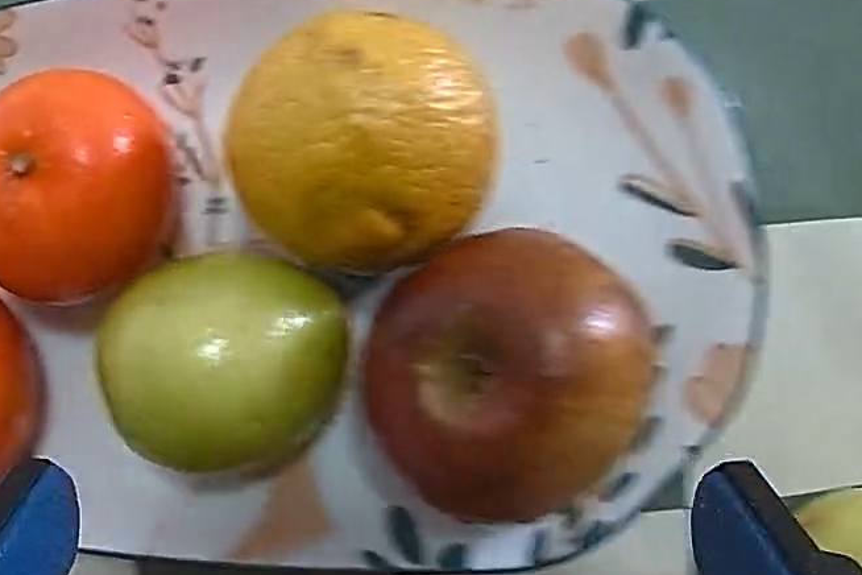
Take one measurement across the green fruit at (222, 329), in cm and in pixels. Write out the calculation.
True size ≈ 5.0 cm
Edges: (222, 252), (222, 471)
Apparent size = 471 − 252 = 219 px
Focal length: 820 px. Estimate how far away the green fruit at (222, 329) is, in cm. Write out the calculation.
Depth = focal length × true size ÷ apparent size = 820 × 5.0 ÷ 219 = 18.7 cm
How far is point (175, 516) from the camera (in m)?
0.198
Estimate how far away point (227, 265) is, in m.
0.183
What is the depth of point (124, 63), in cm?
22.3
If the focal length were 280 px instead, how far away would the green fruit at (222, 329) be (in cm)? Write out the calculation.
Depth = focal length × true size ÷ apparent size = 280 × 5.0 ÷ 219 = 6.4 cm
